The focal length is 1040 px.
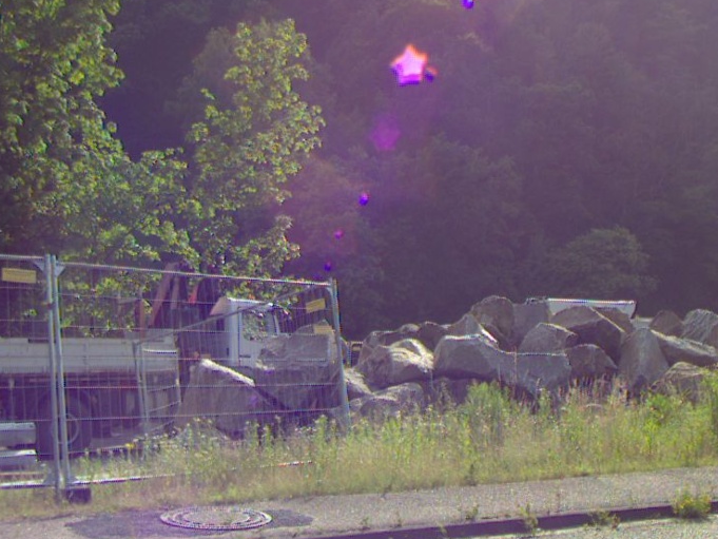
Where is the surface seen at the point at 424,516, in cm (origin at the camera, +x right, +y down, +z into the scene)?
(47, 171, 747)

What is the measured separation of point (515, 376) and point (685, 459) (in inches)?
130

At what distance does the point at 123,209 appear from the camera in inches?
1248

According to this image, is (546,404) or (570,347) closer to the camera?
(546,404)

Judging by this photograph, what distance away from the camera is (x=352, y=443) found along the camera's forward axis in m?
9.74

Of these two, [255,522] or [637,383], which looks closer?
[255,522]

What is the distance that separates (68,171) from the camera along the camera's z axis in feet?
97.4

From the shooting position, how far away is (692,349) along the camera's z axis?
16831 mm

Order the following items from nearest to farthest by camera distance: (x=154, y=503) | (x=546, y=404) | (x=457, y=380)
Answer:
1. (x=154, y=503)
2. (x=546, y=404)
3. (x=457, y=380)

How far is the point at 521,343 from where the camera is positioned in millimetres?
16745

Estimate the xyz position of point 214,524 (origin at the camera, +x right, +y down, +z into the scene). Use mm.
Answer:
(-967, 1628, 6767)

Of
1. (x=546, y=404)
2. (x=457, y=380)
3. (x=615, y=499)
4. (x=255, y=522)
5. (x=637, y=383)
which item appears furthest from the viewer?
(x=637, y=383)

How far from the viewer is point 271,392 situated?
13700 millimetres

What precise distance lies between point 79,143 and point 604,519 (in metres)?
22.1

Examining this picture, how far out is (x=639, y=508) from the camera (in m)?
8.37

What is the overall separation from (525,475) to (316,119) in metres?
23.7

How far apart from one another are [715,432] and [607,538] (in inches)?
233

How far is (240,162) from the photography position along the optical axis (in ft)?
97.8

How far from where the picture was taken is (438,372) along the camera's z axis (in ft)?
46.0

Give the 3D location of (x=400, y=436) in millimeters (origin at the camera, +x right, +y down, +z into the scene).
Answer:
(402, 1628, 10490)

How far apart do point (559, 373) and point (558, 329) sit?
2.41 meters

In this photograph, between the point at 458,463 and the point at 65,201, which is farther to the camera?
the point at 65,201

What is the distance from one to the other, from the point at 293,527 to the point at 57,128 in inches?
821
